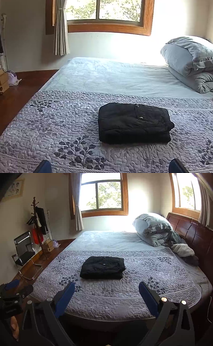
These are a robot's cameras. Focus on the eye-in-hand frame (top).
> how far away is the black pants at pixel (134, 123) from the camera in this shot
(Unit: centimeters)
approx. 58.1 centimeters
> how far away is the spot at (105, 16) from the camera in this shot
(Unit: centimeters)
approx. 224.7 centimeters
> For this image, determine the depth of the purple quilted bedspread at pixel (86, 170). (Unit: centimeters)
approx. 43.8 centimeters
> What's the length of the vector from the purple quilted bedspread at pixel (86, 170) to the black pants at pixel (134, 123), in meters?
approx. 0.272 meters
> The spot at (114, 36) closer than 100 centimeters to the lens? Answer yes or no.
no
